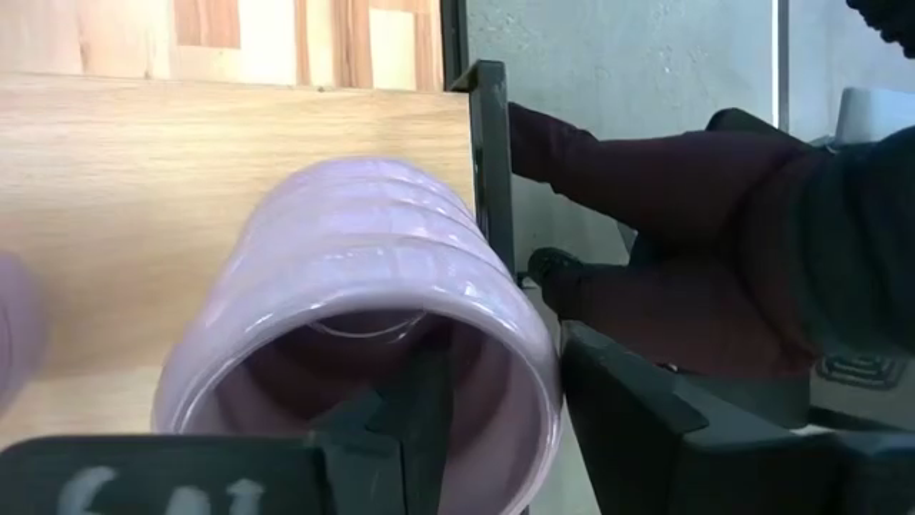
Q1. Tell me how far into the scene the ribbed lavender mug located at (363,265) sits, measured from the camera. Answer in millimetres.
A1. ~85 mm

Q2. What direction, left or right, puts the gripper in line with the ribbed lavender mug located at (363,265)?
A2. left

